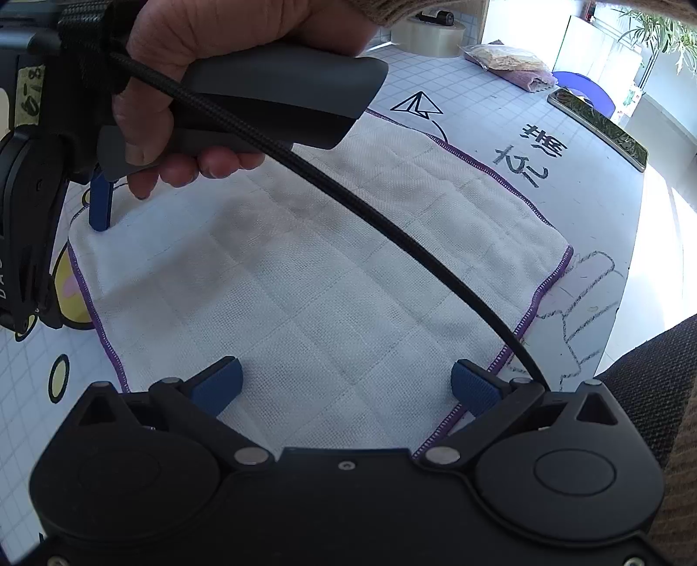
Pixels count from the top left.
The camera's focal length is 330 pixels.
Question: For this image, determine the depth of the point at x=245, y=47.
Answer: 8.4 centimeters.

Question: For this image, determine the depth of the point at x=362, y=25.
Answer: 8.6 centimeters.

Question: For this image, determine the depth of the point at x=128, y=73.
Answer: 6.5 centimeters.

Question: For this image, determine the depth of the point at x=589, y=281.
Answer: 18.3 centimeters.

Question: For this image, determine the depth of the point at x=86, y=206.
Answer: 21.8 centimeters.

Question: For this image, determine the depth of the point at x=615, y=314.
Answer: 17.0 centimeters.

